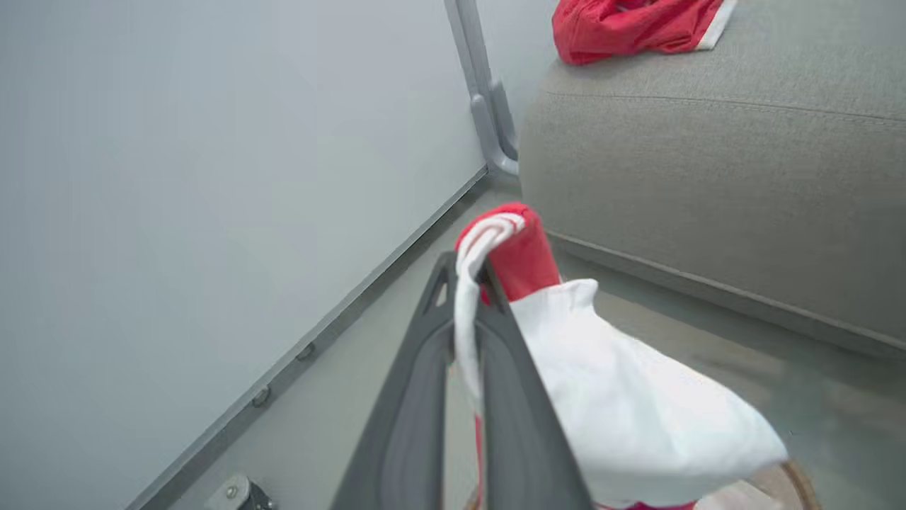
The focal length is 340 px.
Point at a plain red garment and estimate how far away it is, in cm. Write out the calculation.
Pixel: (605, 29)
Endpoints: (553, 32), (705, 32)
Apparent size = 705 - 553 = 152 px
True size ≈ 16.0 cm
Distance = focal length * true size / apparent size = 340 * 16.0 / 152 = 35.8 cm
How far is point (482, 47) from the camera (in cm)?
69.1
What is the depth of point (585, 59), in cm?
41.0
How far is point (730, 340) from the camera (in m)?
0.464
